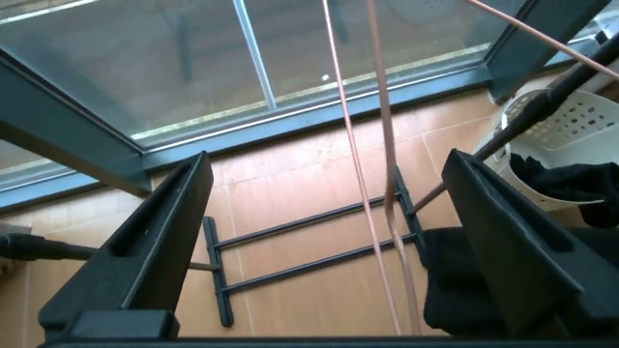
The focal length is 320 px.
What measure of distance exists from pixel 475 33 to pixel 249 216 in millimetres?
1080

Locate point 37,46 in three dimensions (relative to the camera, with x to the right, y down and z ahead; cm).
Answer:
(-64.8, -30.9, 74.8)

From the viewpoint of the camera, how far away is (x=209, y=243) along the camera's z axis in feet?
3.822

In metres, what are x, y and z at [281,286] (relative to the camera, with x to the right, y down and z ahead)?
(-0.089, 0.404, 1.135)

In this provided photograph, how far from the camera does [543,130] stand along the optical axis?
115.5 cm

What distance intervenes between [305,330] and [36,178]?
1223 mm

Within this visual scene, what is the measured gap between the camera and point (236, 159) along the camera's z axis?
4.282ft

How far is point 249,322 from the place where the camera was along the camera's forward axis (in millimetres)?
1102

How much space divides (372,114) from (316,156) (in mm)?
302

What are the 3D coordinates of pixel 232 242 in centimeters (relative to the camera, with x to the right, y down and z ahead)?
(-27.7, 25.2, 117.8)

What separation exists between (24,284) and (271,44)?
1.287 meters

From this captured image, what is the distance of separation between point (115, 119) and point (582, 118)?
5.173 ft

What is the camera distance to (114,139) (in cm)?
111.1

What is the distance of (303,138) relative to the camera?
1322 mm

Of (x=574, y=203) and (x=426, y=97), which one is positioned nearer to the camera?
(x=574, y=203)

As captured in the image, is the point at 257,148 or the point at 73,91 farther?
the point at 257,148

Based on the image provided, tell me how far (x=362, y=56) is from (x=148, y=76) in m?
0.700

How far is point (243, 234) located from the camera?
3.938 ft

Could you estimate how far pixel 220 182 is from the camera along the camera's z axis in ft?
4.197

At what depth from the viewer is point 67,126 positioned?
2.922 feet
